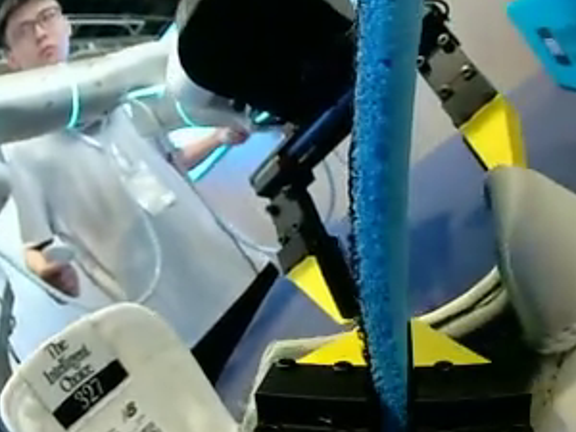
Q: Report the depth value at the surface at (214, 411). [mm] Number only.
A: 141
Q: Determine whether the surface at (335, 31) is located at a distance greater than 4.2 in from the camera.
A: Yes
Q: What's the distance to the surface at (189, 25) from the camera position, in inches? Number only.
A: 6.3
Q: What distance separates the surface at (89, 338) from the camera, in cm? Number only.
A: 13.5
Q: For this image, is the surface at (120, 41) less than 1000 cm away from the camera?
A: Yes
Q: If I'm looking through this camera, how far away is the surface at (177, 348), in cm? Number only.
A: 14.3
